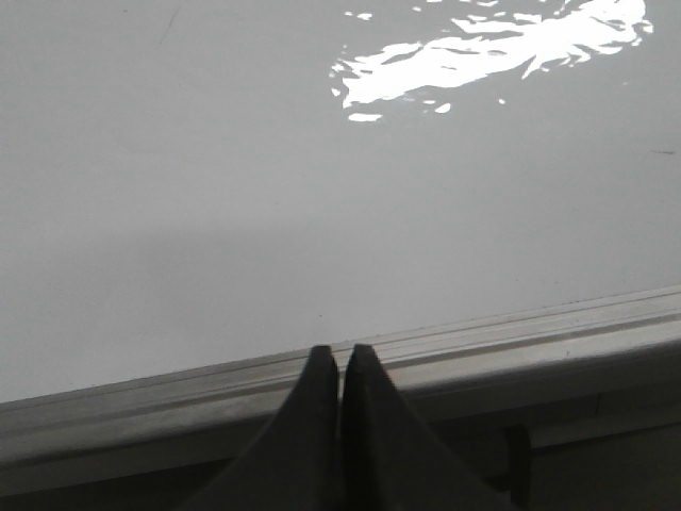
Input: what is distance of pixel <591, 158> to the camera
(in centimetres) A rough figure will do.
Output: 18
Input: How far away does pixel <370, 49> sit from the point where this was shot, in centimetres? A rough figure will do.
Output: 20
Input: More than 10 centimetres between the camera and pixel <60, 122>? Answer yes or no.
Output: Yes
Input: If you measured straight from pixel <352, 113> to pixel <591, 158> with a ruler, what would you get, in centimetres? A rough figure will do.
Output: 9
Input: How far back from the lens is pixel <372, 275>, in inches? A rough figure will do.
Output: 7
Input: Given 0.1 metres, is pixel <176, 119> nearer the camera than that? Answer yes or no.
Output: No
